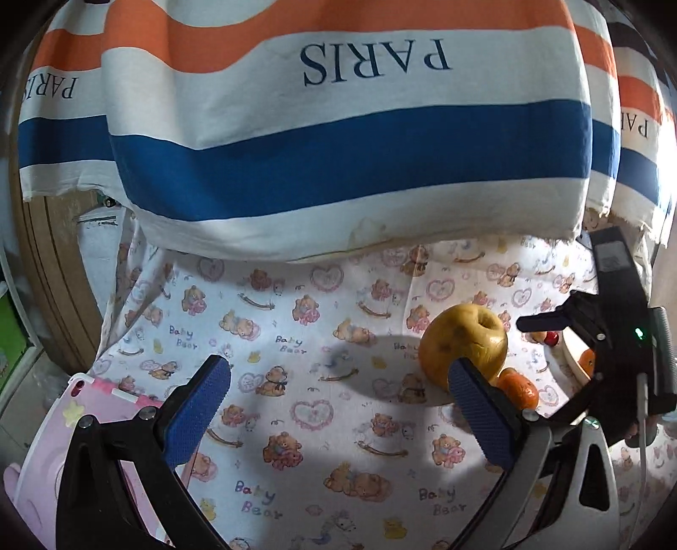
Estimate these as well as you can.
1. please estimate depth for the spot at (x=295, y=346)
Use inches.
About 10.7 inches from the camera.
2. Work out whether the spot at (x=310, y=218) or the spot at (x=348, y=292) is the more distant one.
The spot at (x=348, y=292), by depth.
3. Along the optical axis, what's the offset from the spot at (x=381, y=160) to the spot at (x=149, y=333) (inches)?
It's 3.3 inches farther away.
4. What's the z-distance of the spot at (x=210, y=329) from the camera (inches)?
I'd say 10.7 inches.
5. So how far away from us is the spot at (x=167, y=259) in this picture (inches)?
It's roughly 10.1 inches from the lens.
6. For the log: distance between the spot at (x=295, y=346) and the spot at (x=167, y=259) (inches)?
It's about 7.1 inches.
